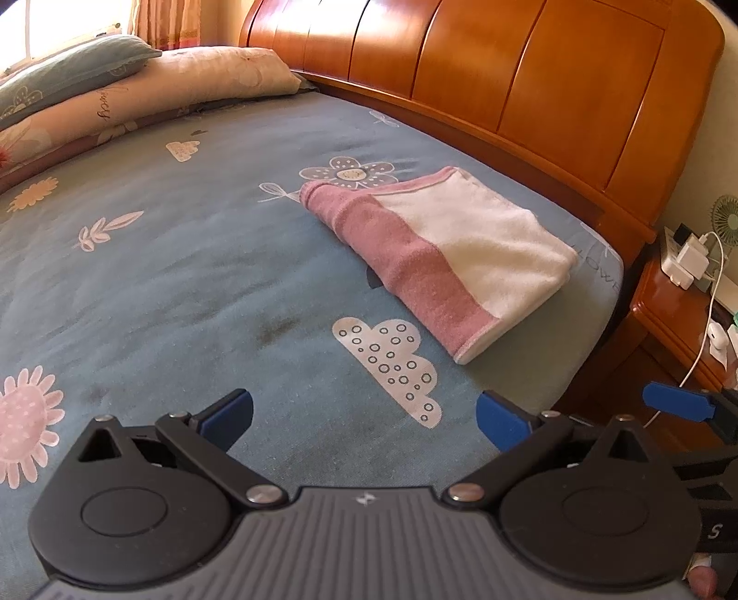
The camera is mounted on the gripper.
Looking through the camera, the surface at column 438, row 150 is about 655 mm away.
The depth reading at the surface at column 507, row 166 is 622 mm.
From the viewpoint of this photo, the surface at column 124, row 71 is 551 mm away.
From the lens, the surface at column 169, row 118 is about 711 mm away.
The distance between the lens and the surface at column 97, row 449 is 66 mm.
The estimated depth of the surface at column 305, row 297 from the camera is 345 mm.
